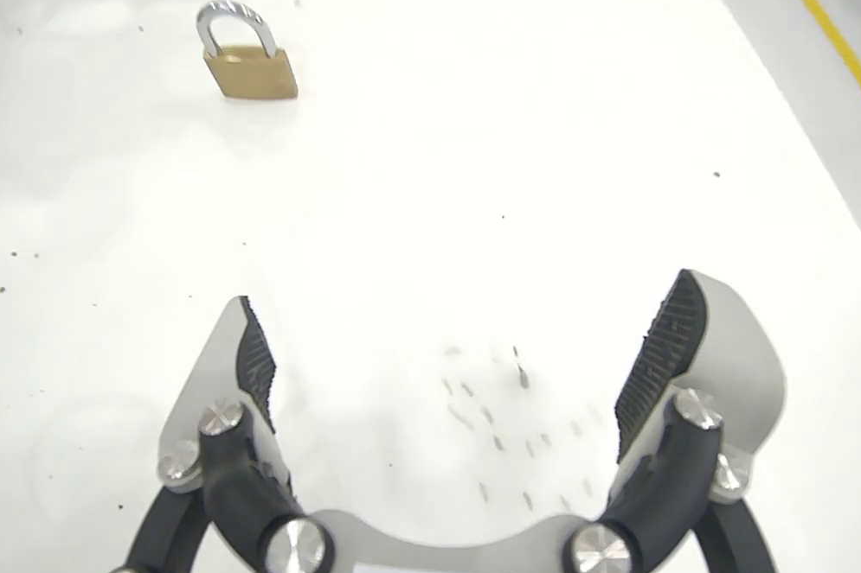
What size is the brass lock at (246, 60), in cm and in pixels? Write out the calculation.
Physical span ≈ 5.8 cm
Edge pixels: (217, 1), (267, 100)
Span in the image = sqrt((267 - 217)^2 + (100 - 1)^2) = 111 px
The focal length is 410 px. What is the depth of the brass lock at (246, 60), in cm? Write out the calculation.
Distance = focal length * physical span / span in the image = 410 * 5.8 / 111 = 21.4 cm
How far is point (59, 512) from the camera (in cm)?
18.1
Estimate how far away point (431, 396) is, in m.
0.207
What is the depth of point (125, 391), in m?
0.201
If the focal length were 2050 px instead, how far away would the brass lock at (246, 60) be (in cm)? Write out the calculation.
Distance = focal length * physical span / span in the image = 2050 * 5.8 / 111 = 107.1 cm
